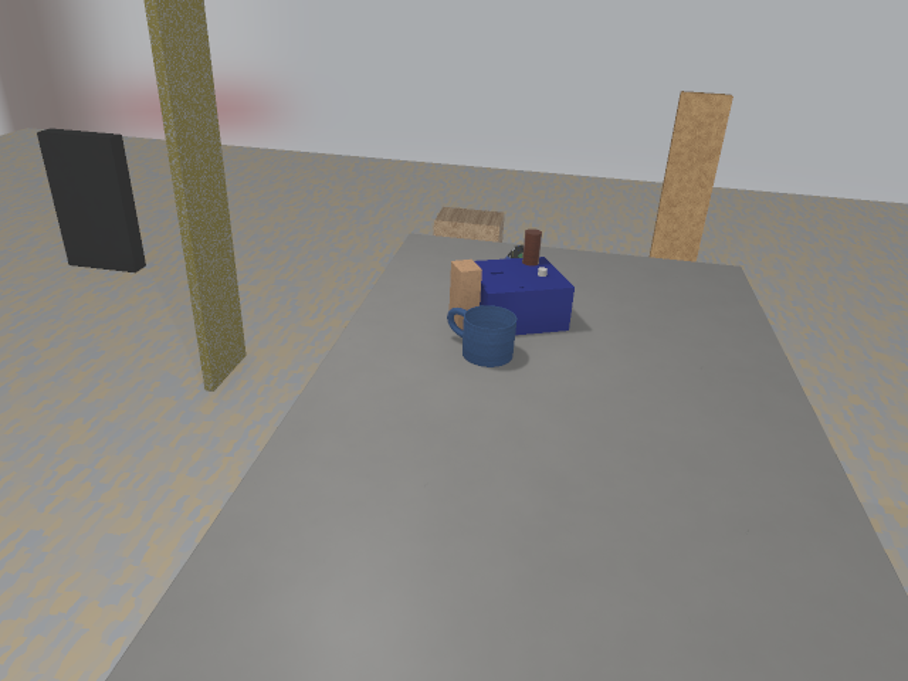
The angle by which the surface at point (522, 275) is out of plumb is 90 deg.
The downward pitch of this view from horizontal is 29 deg.
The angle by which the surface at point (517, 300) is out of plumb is 0 deg.
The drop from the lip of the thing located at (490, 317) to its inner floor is 54 millimetres.
